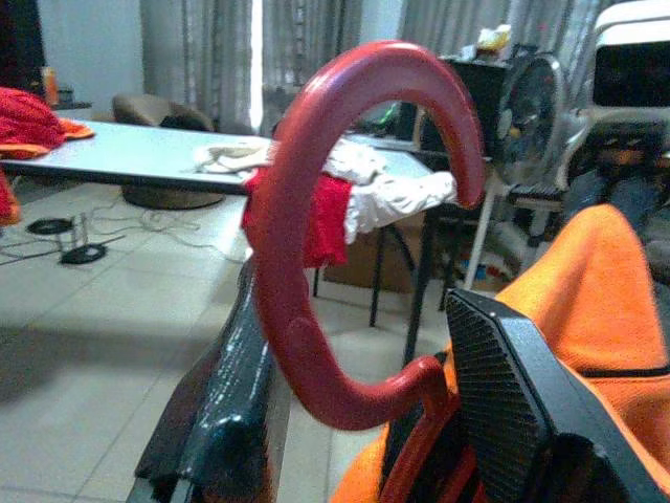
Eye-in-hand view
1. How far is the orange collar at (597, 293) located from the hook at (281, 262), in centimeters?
14 cm
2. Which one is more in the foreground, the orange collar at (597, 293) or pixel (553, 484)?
pixel (553, 484)
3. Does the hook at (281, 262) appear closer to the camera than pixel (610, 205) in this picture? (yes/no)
yes
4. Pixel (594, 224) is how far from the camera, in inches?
7 in
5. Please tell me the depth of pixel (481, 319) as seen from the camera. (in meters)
0.08 m
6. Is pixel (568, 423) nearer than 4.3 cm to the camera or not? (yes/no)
no
